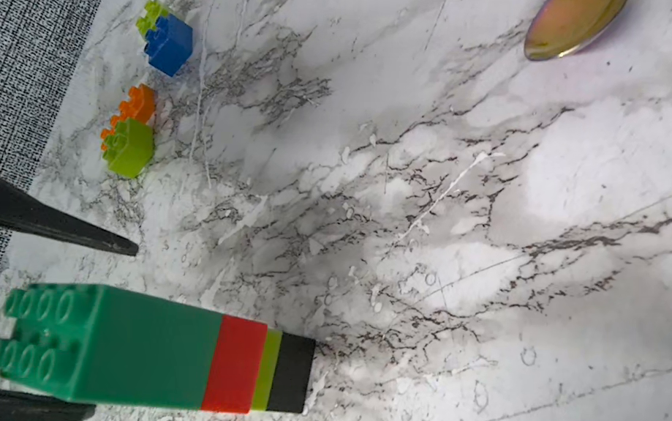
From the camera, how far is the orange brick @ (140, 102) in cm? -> In camera coordinates, the orange brick @ (140, 102) has a depth of 49.7 centimetres.
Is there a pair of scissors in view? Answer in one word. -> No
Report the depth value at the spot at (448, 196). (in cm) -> From the viewpoint of this photo, the spot at (448, 196) is 20.5 centimetres away.
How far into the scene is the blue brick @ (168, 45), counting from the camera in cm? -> The depth of the blue brick @ (168, 45) is 47.7 centimetres.
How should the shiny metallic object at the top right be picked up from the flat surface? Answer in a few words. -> Grip it gently by its edges.
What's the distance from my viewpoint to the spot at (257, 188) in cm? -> Relative to the camera, the spot at (257, 188) sits at a depth of 32.4 centimetres.
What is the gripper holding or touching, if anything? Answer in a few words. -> A stack of toy building bricks.
